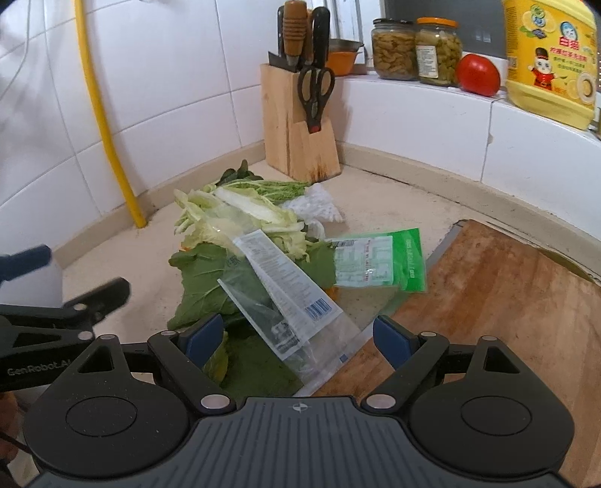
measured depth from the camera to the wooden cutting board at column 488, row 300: 213mm
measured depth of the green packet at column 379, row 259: 244mm
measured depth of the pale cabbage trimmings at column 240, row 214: 273mm
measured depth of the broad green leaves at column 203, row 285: 252mm
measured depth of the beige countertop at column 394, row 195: 417mm
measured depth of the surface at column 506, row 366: 65mm
